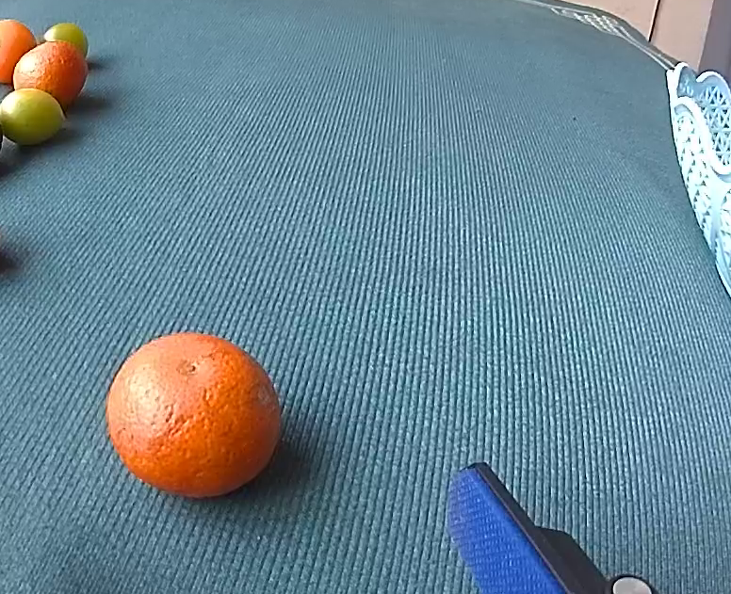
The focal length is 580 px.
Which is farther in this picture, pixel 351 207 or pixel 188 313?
pixel 351 207

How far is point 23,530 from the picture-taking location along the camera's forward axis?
0.11 m

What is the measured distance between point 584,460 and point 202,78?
0.27 meters

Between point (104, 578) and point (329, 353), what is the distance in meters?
0.09

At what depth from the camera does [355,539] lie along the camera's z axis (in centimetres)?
13.0

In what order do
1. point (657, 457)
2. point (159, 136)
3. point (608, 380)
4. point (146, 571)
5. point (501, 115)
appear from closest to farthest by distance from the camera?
point (146, 571) < point (657, 457) < point (608, 380) < point (159, 136) < point (501, 115)

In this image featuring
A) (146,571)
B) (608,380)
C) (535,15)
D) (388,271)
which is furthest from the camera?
(535,15)

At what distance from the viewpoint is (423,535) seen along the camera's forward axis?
13.3cm

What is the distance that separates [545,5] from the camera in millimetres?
567

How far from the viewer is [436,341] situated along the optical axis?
0.590 feet

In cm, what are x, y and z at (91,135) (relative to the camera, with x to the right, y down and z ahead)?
(-12.5, -7.8, 24.1)

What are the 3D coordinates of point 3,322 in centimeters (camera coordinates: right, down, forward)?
(-11.1, 0.8, 15.4)

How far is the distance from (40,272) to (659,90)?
17.67 inches

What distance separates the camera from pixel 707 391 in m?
0.18

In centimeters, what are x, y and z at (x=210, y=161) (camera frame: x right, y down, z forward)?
(-6.4, -5.8, 23.6)

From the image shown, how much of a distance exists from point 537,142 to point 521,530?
242mm

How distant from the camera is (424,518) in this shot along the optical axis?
137mm

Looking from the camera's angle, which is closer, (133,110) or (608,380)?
(608,380)

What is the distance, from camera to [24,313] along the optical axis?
15.9 centimetres

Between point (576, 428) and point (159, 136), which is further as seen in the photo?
point (159, 136)

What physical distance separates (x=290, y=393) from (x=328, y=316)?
3.2cm

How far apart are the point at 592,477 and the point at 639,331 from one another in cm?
6.9

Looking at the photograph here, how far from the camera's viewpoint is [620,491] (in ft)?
0.49
